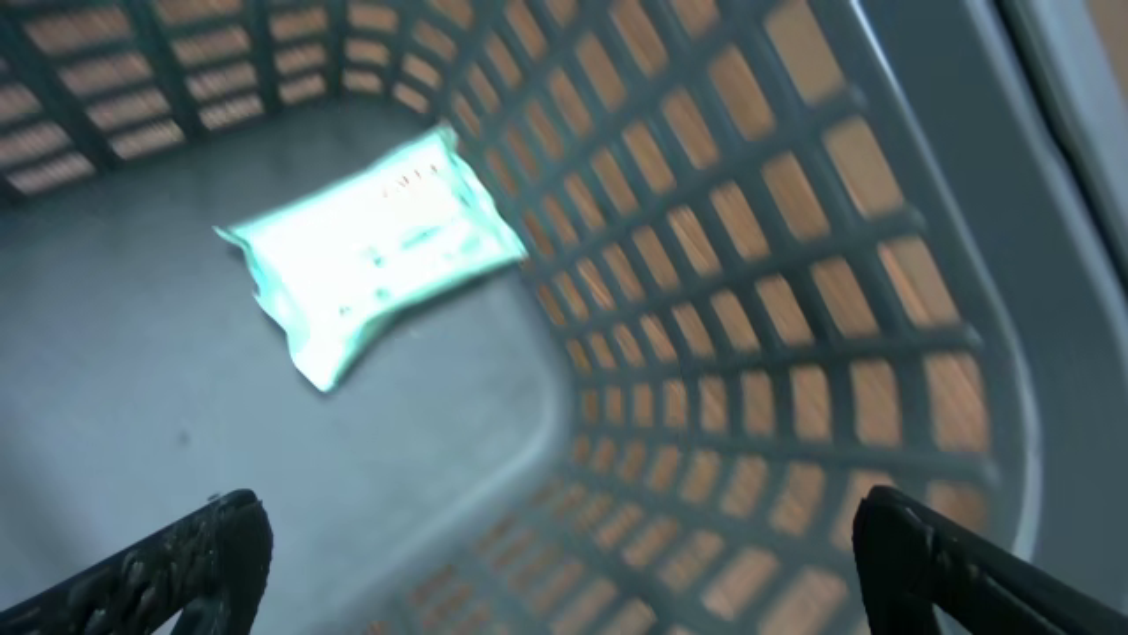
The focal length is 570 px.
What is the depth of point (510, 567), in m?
0.252
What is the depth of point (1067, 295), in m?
0.135
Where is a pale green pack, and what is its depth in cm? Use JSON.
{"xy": [369, 247], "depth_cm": 28.2}
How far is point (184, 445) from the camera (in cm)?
25.6
